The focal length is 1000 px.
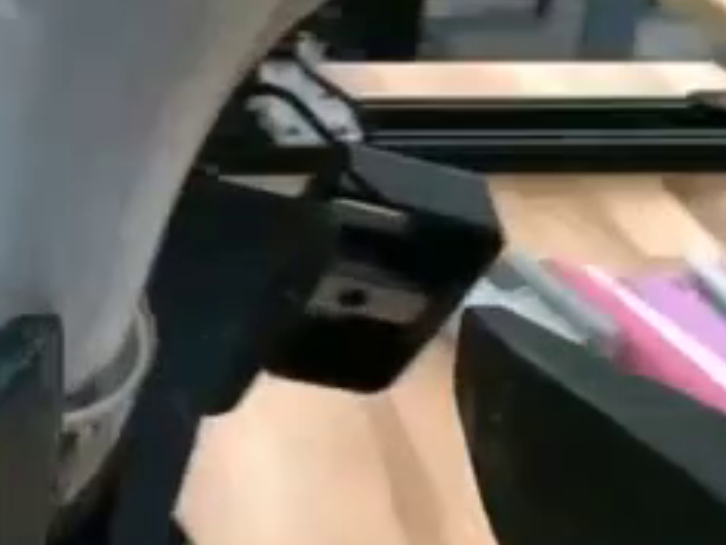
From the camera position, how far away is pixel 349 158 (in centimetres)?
18.4

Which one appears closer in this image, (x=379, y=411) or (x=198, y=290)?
(x=198, y=290)

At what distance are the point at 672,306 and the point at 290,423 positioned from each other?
17.7cm

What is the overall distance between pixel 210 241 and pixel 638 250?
451 mm

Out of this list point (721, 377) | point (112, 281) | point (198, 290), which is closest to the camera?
point (112, 281)

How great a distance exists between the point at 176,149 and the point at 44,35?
0.022 m

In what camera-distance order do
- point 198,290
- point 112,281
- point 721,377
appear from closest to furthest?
point 112,281 < point 198,290 < point 721,377

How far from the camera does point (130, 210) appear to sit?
11.2 centimetres

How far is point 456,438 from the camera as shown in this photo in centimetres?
42.6

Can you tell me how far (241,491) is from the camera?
384 mm

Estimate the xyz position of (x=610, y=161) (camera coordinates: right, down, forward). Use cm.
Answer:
(14.9, -7.0, 65.9)

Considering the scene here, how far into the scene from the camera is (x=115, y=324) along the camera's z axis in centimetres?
12.2

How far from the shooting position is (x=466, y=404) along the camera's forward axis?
0.365 ft

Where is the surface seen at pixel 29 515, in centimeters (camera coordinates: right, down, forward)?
(-3.1, 2.3, 9.0)

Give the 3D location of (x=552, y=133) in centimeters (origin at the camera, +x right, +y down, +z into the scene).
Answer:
(11.5, -8.8, 66.1)

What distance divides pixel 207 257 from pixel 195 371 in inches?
0.72

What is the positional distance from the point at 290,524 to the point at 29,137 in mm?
294

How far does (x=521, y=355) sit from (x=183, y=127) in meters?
0.042

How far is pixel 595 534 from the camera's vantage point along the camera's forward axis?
3.41 inches

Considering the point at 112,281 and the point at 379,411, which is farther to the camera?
the point at 379,411

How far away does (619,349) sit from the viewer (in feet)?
1.460

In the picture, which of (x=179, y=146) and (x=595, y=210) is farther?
(x=595, y=210)

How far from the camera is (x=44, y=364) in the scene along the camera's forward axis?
0.306 ft
